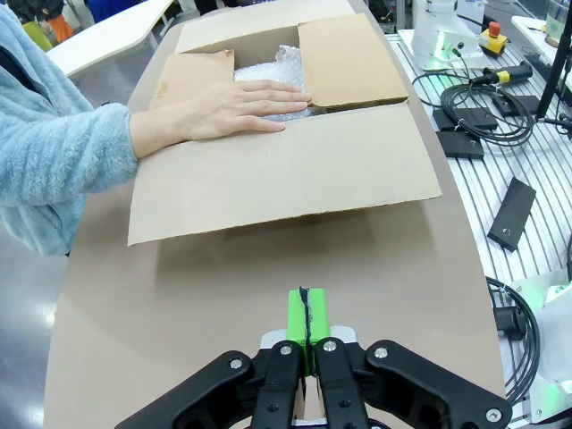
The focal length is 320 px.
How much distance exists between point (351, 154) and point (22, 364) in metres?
2.112

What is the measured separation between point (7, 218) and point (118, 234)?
0.262 metres

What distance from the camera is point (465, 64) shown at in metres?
0.708

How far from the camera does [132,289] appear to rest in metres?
0.401

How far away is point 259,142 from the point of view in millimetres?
356

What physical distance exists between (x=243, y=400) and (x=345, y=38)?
491 millimetres

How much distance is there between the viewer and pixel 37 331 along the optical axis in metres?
1.410

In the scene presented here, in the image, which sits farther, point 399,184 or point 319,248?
point 319,248

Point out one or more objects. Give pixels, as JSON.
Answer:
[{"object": "stand", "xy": [555, 64]}]

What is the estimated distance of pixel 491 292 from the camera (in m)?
0.425

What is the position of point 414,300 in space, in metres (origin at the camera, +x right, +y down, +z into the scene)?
(0.142, 0.091, 0.327)

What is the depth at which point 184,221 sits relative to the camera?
329 millimetres

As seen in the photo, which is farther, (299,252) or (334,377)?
(299,252)

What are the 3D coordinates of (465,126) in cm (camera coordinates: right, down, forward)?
(38.3, -19.4, 59.3)

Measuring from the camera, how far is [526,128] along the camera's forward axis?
21.77 inches

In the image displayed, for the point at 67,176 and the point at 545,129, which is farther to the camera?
the point at 545,129

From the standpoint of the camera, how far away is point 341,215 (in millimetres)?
401

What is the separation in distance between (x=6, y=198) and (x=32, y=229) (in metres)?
0.164
